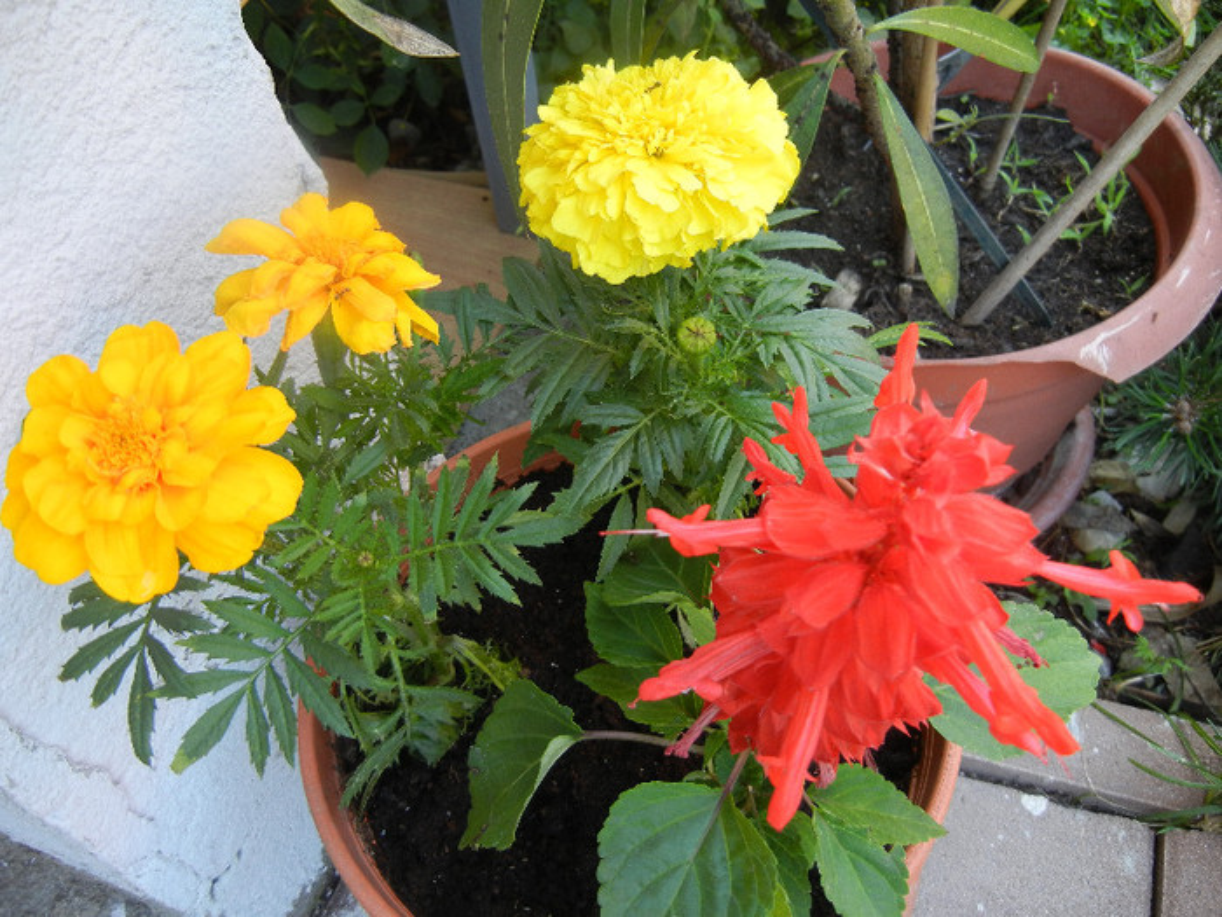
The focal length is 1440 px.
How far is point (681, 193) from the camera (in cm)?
39.1
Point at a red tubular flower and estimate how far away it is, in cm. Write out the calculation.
Location: (875, 594)
Opposite edges: (645, 699), (1022, 516)
Size in the image = sqrt((1022 - 645)**2 + (699 - 516)**2) = 419 px
Actual size ~ 9.4 cm
Distance from the camera = focal length * actual size / size in the image = 1440 * 9.4 / 419 = 32.3 cm
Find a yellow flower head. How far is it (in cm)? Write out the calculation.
Location: (655, 163)
Opposite edges: (522, 194), (784, 135)
Size in the image = sqrt((784 - 522)**2 + (194 - 135)**2) = 269 px
Actual size ~ 7.4 cm
Distance from the camera = focal length * actual size / size in the image = 1440 * 7.4 / 269 = 39.6 cm
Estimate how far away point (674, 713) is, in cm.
43.8
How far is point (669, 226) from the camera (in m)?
0.39
